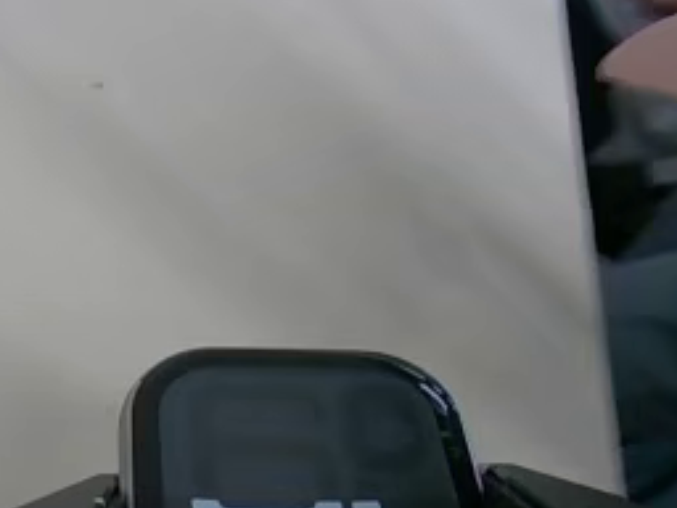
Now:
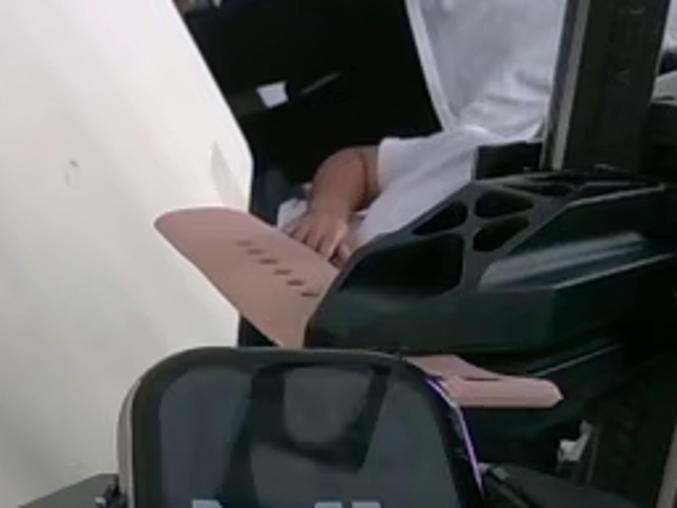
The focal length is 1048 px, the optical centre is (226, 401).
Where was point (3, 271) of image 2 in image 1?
[282, 9]
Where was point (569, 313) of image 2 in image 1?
out of view
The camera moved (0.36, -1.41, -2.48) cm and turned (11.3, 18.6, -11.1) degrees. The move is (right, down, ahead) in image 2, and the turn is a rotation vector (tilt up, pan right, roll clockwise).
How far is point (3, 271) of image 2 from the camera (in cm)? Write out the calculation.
Same point in image 1: (282, 9)
Lens distortion: small
With the camera's turn undone = (282, 9) rotated by (-11.3, -18.6, 11.1) degrees = (-4, 209)
Parallax in y = 209 − 271 = -62 px
Pixels from centre = 209 − 401 = -192 px
Depth = (focal length × move down − pixels from centre × move ahead) ÷ parallax = (1048 × (-1.41) − (-192) × (-2.48)) ÷ (-62) = (-1477.68 − 476.16) ÷ (-62) = -1953.84 ÷ (-62) = 31.5 cm
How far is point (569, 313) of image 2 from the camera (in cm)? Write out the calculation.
Same point in image 1: out of view, so can't triangulate
Depth ≈ 13.4 cm
